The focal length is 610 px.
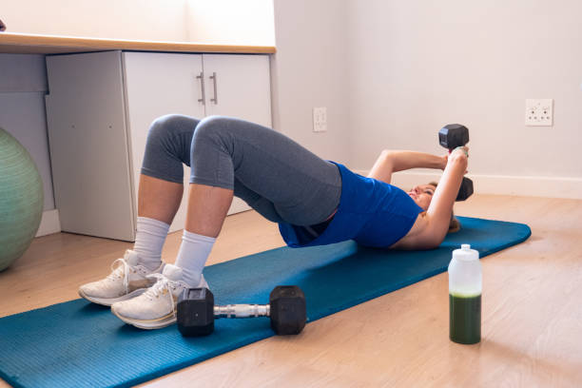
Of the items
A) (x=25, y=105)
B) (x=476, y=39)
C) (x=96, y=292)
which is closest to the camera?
(x=96, y=292)

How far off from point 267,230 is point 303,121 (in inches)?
34.8

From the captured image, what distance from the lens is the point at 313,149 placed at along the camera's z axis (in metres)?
3.16

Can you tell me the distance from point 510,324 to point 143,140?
149 centimetres

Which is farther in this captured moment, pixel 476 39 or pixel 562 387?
pixel 476 39

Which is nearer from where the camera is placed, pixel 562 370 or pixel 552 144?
pixel 562 370

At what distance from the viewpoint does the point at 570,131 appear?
105 inches

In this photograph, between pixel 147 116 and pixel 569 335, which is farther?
pixel 147 116

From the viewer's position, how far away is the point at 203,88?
98.9 inches

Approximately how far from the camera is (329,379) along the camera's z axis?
1094 mm

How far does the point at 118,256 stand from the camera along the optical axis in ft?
6.78

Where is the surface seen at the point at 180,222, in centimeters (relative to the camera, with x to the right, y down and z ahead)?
(-45, 11, 248)

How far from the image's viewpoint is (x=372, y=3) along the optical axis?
3.18 metres

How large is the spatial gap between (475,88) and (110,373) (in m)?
2.29

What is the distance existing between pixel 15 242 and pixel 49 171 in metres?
0.73

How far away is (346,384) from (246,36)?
2.22 meters

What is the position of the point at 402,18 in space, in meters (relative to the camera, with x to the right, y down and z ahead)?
(0.57, -0.89, 3.09)

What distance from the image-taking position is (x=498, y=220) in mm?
2354

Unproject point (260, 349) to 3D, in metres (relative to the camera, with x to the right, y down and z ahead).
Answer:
(-0.06, 0.32, 1.24)

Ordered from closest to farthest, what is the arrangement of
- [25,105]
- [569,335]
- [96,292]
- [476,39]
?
[569,335], [96,292], [25,105], [476,39]

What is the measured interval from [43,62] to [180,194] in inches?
50.3

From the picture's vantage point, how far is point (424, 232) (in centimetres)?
182

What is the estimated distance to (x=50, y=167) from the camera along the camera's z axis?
2.51 m
